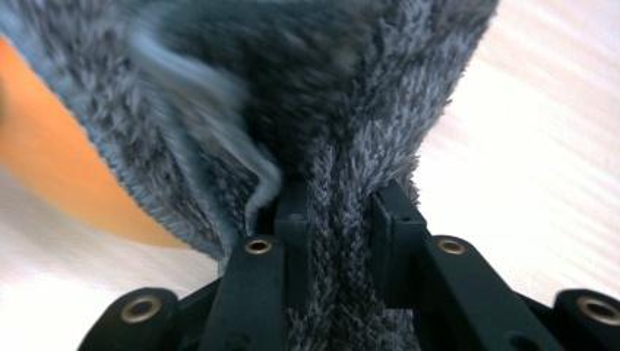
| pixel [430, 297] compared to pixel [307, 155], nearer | pixel [430, 297] |
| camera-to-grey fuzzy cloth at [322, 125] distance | 8.7 cm |
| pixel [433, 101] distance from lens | 8.6 cm |
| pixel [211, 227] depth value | 9.8 cm |
